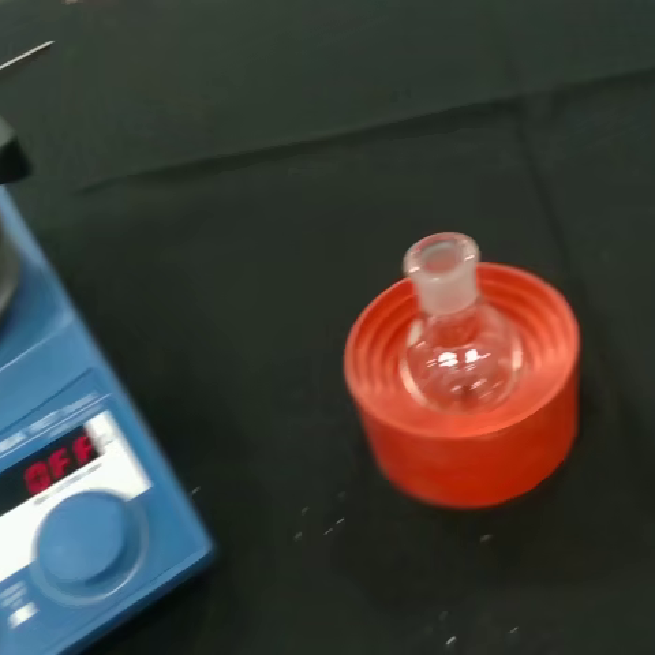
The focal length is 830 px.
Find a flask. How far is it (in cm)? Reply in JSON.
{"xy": [457, 341], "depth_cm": 33.0}
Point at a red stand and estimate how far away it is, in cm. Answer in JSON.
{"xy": [464, 435], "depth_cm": 30.9}
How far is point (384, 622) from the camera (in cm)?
31.7
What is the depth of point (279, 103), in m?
0.58
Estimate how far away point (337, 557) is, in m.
0.34
